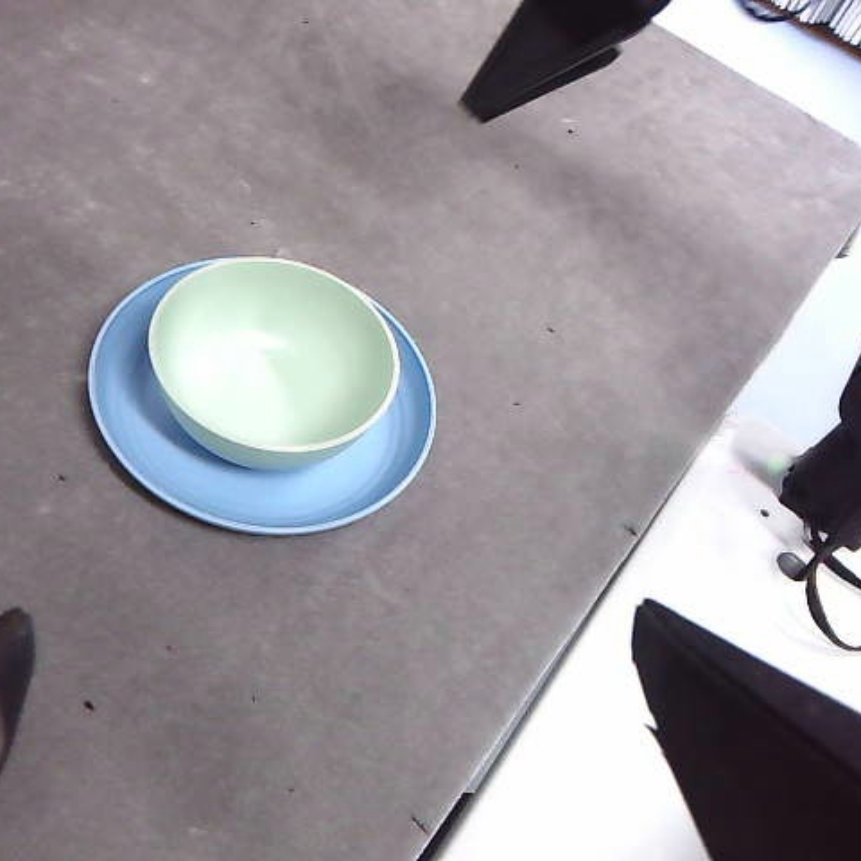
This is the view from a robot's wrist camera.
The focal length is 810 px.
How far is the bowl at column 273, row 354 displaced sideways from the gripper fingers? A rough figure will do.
4 cm to the left to line up with the bowl at column 273, row 354.

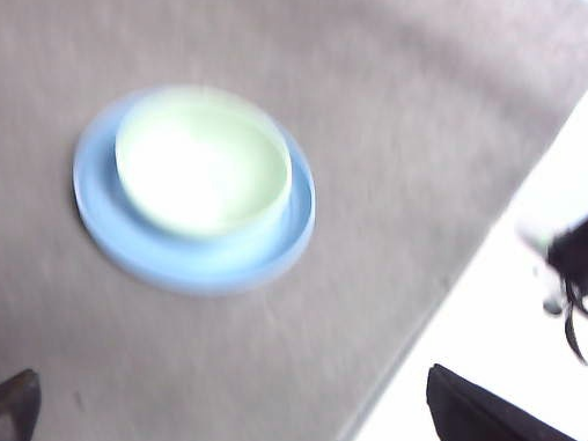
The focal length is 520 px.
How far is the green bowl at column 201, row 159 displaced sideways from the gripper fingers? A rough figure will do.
3 cm to the left to line up with the green bowl at column 201, row 159.

